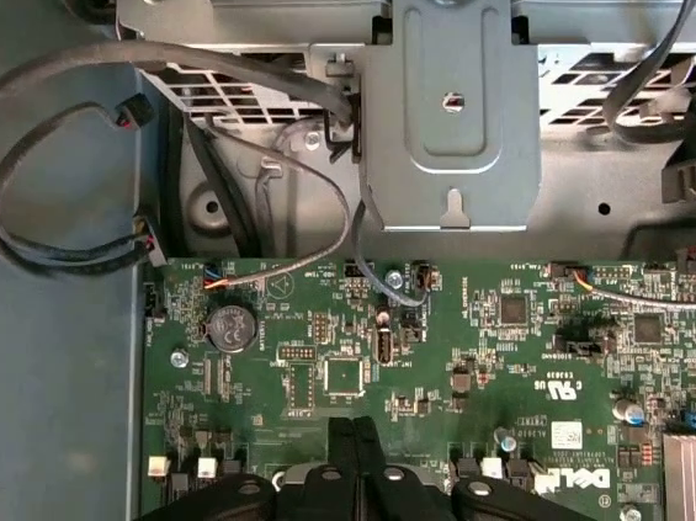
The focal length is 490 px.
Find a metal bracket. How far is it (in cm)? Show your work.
Location: (451, 133)
Edge pixels: (364, 83), (536, 83)
Apparent size = 536 - 364 = 172 px
True size ≈ 4.8 cm
Depth = focal length * true size / apparent size = 490 * 4.8 / 172 = 13.7 cm
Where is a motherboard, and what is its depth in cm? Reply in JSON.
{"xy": [552, 388], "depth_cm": 21.0}
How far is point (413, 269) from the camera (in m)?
0.214
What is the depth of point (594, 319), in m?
0.211
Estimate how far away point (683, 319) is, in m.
0.210
